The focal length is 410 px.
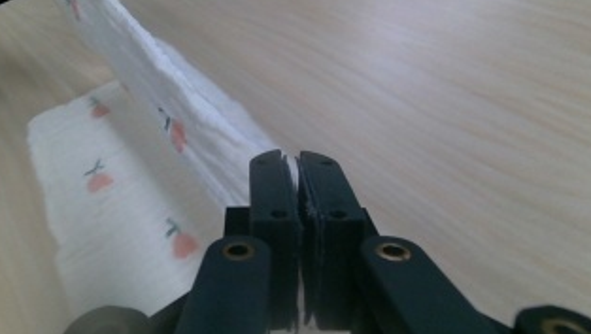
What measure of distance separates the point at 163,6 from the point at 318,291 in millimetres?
405

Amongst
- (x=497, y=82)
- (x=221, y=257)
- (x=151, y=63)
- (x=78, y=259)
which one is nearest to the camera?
(x=221, y=257)

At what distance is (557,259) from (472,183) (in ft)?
0.175

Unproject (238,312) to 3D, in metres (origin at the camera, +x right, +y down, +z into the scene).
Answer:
(-0.008, 0.020, 0.055)

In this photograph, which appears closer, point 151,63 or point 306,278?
point 306,278

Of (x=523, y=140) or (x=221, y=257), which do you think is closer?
(x=221, y=257)

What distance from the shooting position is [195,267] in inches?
8.58

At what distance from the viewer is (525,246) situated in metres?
0.213

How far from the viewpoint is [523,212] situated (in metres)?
0.225

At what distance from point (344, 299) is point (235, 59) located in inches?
11.24

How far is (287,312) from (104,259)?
182 millimetres

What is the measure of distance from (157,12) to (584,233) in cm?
38.7

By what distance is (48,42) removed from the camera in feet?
1.279

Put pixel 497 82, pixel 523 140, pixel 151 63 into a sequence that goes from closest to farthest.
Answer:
1. pixel 151 63
2. pixel 523 140
3. pixel 497 82

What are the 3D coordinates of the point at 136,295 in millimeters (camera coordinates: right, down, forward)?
(-84, 68, 210)

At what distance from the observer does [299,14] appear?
0.370m

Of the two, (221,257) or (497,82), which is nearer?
(221,257)

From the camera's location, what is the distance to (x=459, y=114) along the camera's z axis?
0.273m

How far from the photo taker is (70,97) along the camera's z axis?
0.326 metres

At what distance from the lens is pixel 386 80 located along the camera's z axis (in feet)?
0.988

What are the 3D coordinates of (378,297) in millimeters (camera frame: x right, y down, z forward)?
(12, 20, 64)

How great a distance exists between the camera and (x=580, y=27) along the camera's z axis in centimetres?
31.9

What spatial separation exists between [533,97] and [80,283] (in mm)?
298
